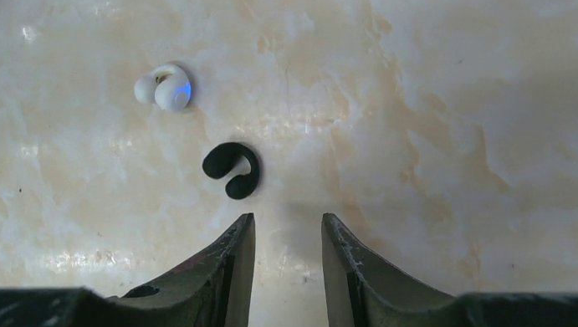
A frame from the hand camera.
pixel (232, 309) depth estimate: 9 cm
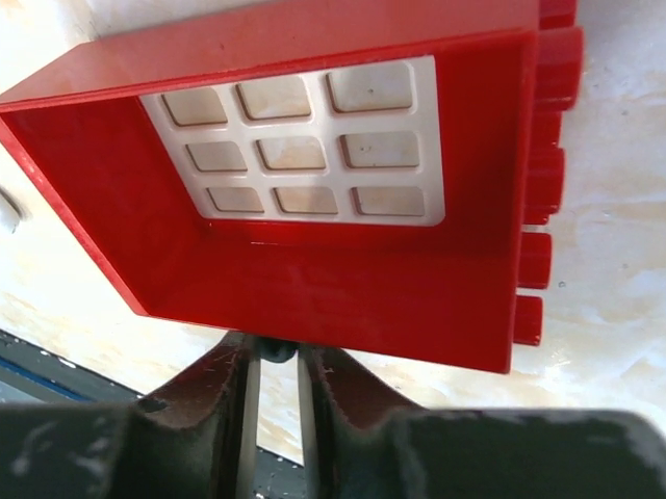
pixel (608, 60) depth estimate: 8 cm
